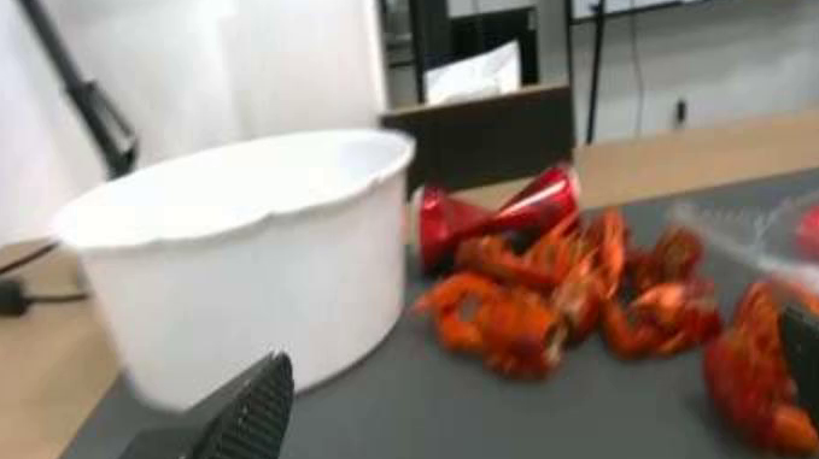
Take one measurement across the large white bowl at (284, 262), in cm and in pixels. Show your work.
Physical size ≈ 17.7 cm
Edges: (92, 292), (403, 245)
Size in the image = √((403 - 92)² + (292 - 245)²) = 315 px
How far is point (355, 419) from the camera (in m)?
0.319
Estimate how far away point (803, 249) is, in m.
0.380
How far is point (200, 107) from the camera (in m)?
0.721
